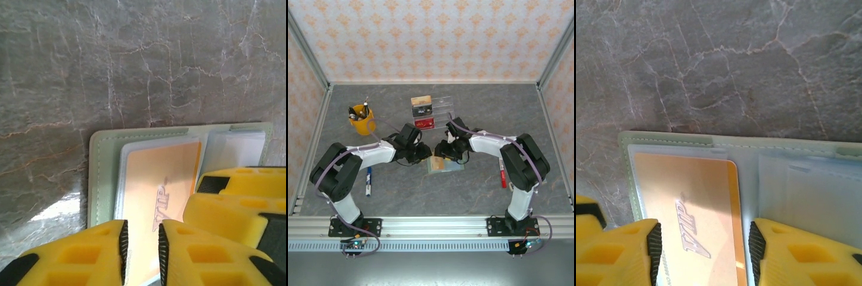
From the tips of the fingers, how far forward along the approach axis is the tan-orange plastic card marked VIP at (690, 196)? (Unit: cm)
1.6
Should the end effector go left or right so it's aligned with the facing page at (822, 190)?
right
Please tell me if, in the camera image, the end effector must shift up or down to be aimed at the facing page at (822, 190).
up
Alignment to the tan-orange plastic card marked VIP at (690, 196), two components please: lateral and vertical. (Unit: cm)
left 0.7; up 0.3
